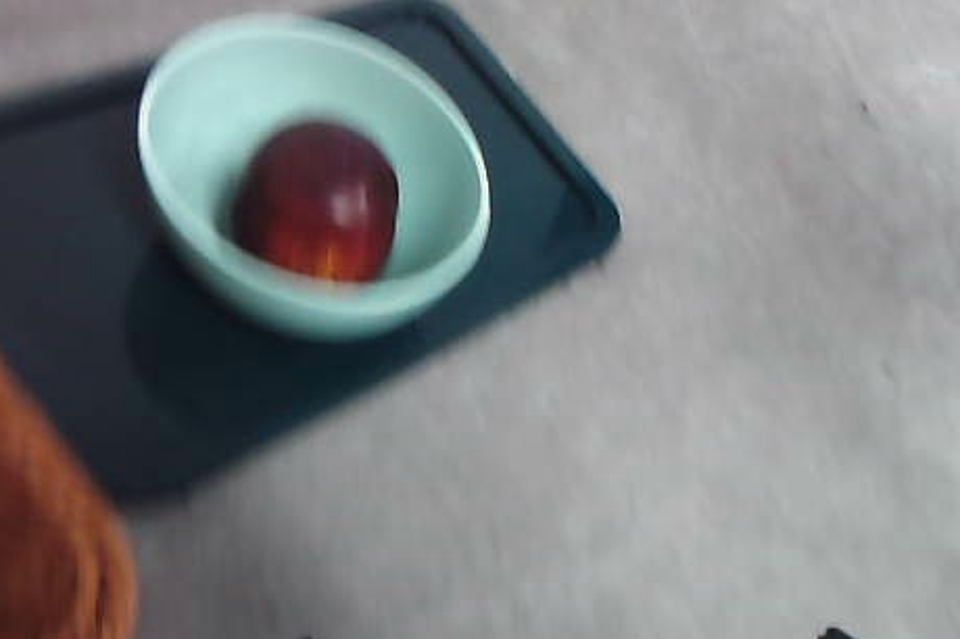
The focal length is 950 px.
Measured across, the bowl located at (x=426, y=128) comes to 125 millimeters.
